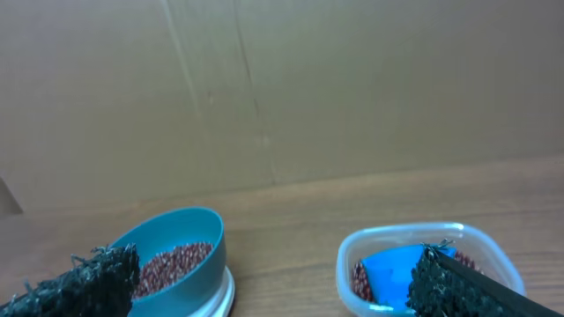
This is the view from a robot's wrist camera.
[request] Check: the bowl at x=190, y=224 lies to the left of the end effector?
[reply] Yes.
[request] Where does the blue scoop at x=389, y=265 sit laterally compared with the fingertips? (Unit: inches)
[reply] The lateral move that lines the hand up with the blue scoop at x=389, y=265 is 4.5 in to the right.
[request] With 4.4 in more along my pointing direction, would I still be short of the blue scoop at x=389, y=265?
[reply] Yes.
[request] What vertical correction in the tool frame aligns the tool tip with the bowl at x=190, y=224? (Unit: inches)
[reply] In the end effector's frame, the vertical correction needed to align with the bowl at x=190, y=224 is 7.9 in down.
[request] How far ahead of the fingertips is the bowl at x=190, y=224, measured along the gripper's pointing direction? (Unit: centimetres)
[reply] The fingertips would draw level with the bowl at x=190, y=224 after a forward move of 27.5 cm.
